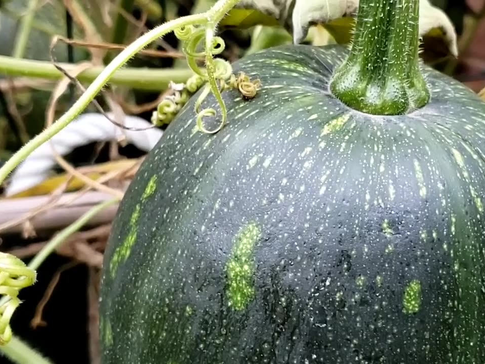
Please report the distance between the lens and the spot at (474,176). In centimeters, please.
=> 32.2 centimeters, roughly.
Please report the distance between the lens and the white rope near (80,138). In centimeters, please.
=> 49.4 centimeters, roughly.
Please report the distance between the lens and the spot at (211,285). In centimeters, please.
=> 31.2 centimeters, roughly.
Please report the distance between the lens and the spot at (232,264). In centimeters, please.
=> 31.0 centimeters, roughly.
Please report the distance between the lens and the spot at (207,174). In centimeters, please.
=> 32.1 centimeters, roughly.
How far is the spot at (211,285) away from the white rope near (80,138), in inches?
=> Looks like 8.1 inches.
